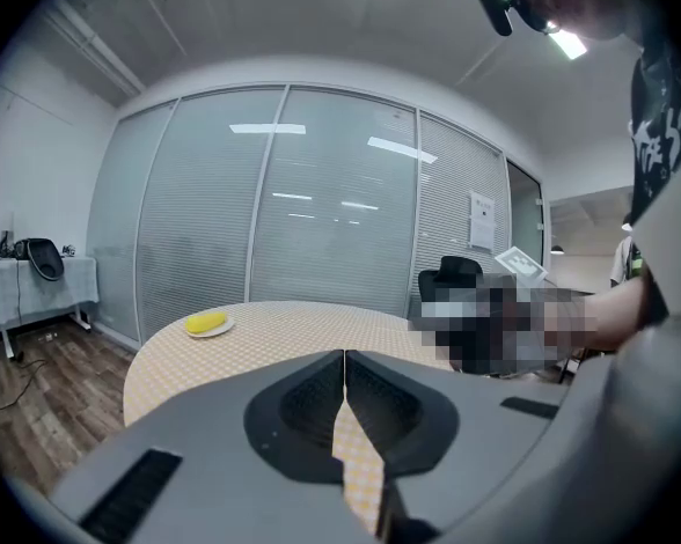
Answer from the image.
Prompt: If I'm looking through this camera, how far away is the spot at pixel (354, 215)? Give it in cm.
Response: Close to 109.1 cm.

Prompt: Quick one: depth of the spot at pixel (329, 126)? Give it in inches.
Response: The camera is 40.2 in from the spot at pixel (329, 126).

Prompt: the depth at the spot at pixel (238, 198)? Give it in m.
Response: That's 0.992 m.

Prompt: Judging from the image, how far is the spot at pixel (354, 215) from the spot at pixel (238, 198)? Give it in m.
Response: It's about 0.777 m.

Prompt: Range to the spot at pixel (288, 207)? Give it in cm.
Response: Approximately 104.3 cm.

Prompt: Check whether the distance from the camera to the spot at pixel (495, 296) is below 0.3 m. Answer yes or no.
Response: yes

